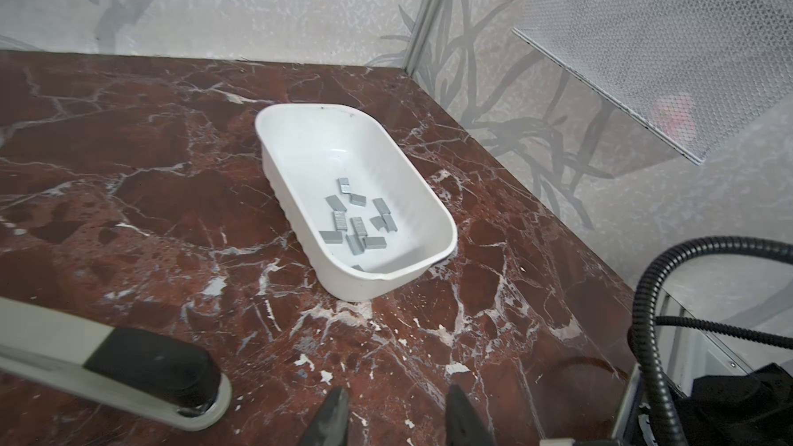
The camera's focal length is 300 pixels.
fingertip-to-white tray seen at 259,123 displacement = 144 millimetres left, 40 millimetres up, 278 millimetres forward
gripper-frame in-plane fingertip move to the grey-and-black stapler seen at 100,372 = 165 millimetres left, 54 millimetres down
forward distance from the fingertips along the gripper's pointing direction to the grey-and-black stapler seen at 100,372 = 58 millimetres
